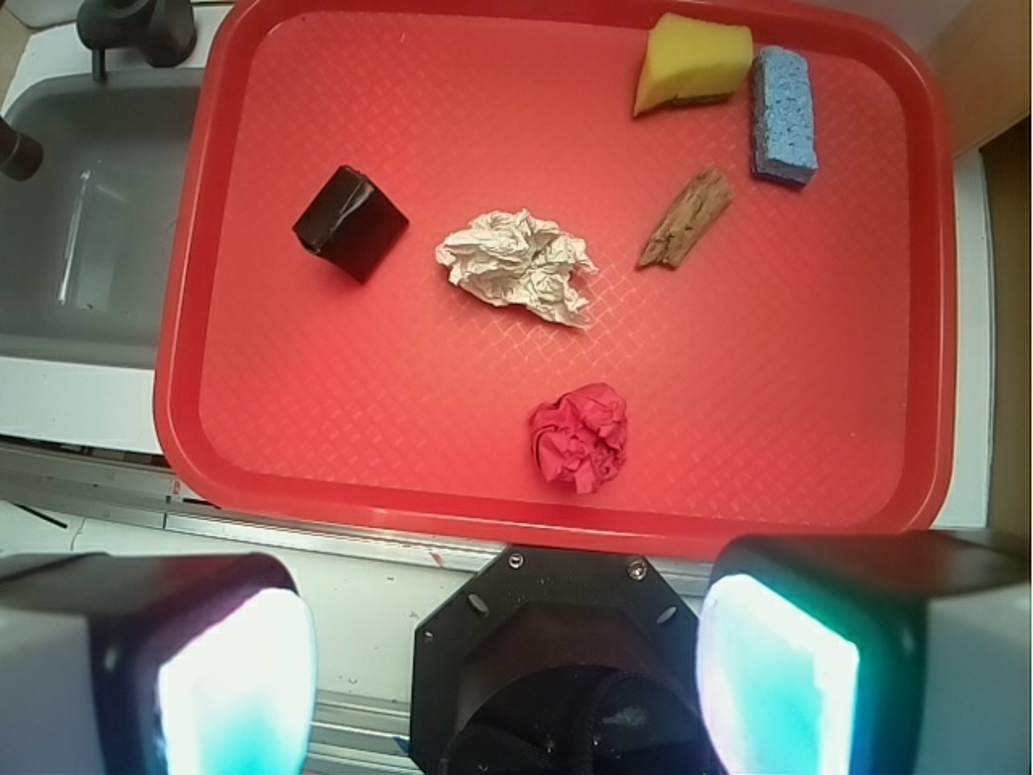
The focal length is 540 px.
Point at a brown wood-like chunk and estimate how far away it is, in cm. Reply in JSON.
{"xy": [685, 218], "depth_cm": 27.4}
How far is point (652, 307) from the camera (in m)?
0.286
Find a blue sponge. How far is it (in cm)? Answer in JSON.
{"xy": [783, 117], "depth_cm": 27.2}
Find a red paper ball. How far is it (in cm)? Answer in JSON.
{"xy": [578, 436], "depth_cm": 26.3}
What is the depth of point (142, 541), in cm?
28.7
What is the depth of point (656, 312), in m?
0.285
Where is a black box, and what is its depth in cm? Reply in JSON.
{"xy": [351, 222], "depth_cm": 24.5}
